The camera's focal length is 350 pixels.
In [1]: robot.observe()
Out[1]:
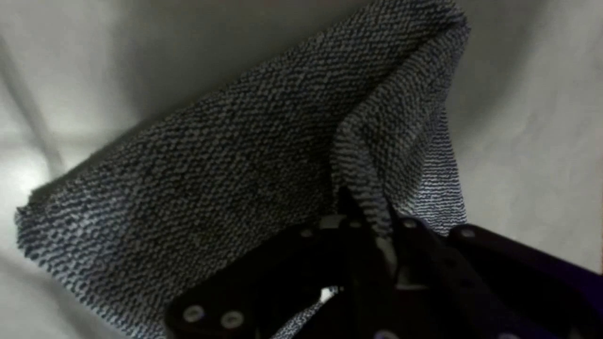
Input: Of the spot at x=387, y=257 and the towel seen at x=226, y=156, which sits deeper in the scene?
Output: the towel seen at x=226, y=156
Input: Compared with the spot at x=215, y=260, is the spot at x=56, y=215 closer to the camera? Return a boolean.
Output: true
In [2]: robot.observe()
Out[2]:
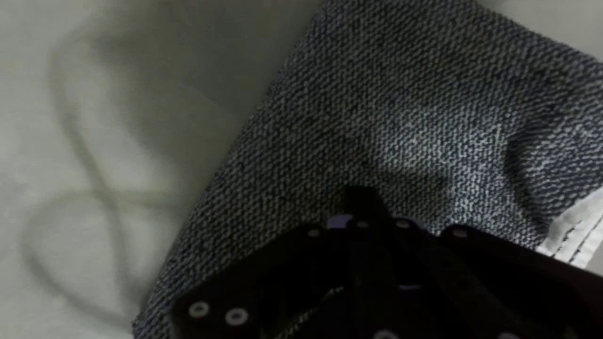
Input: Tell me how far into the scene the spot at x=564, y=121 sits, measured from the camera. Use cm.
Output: 18.0 centimetres
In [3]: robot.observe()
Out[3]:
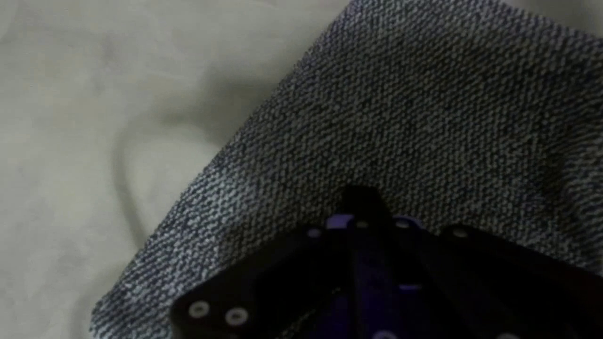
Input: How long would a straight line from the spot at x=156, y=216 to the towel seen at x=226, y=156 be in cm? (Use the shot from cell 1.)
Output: 4.2 centimetres
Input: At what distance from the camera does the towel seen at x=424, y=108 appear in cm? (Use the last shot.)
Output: 16.7 centimetres
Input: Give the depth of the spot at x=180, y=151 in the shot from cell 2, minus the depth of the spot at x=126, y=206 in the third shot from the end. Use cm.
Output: 4.2 centimetres
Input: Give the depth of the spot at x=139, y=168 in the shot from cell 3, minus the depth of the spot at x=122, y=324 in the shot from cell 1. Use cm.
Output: 2.6 centimetres
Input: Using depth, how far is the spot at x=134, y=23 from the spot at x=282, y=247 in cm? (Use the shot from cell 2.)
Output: 15.9 centimetres
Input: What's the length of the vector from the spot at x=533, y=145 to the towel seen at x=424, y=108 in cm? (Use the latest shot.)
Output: 5.4 centimetres
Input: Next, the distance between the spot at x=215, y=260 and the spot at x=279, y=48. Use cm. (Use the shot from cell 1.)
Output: 11.9 centimetres
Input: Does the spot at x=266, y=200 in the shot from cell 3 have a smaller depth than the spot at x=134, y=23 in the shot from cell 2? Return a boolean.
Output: true
